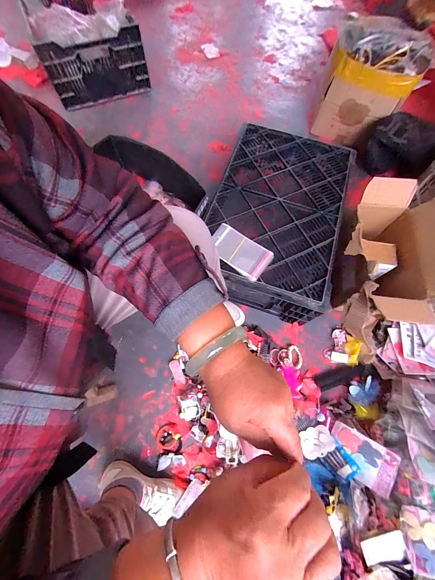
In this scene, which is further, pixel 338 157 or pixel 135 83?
pixel 135 83

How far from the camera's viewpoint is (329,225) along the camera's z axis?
2.311 ft

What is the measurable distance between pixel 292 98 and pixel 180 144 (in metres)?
0.572

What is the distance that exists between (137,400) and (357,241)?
76.2 centimetres

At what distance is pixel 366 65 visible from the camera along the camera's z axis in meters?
0.828

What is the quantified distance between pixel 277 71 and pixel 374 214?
3.493 ft

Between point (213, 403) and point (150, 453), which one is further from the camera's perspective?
point (150, 453)

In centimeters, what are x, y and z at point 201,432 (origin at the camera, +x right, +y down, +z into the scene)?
(-4.2, 37.8, 65.4)

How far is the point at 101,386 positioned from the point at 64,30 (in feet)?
4.580

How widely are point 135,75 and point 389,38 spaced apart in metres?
1.024

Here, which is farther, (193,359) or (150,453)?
(150,453)

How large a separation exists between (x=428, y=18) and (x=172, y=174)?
4.411 feet

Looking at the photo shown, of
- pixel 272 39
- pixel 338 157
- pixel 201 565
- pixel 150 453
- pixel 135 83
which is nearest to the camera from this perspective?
pixel 201 565

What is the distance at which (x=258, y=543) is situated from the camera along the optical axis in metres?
0.151

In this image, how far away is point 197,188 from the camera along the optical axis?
0.763m

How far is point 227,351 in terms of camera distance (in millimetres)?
236

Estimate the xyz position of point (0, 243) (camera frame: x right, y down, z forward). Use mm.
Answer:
(-154, -33, 174)

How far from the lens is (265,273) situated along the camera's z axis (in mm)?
647

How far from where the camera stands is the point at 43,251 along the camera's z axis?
0.638 ft

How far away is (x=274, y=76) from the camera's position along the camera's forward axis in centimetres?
126.5

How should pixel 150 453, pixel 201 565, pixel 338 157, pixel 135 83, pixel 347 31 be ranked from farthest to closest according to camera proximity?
pixel 135 83 > pixel 347 31 > pixel 338 157 > pixel 150 453 > pixel 201 565

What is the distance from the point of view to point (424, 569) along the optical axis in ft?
1.485

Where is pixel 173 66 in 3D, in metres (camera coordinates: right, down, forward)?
(-0.239, -1.223, 1.346)
